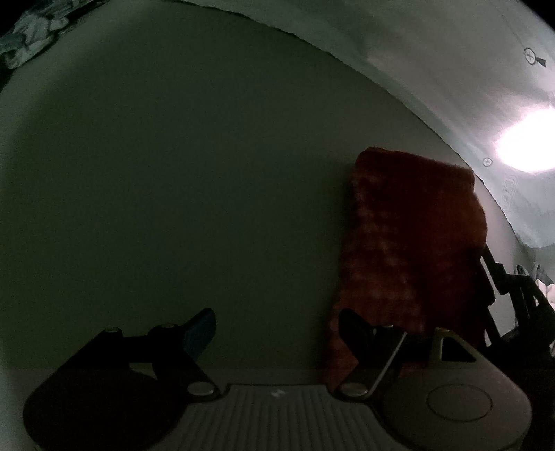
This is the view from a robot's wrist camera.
How far back from the lens is the dark grey-green table at x=173, y=190? (in inches) Return JSON.
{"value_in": 7.6}
what depth is pixel x=399, y=107 at
(in inches) Return JSON.
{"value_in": 14.0}
What's the camera's distance to pixel x=269, y=117? (in inches) Return JSON.
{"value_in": 9.6}
Quick one: depth of pixel x=401, y=108? (in inches) Return JSON.
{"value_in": 14.1}
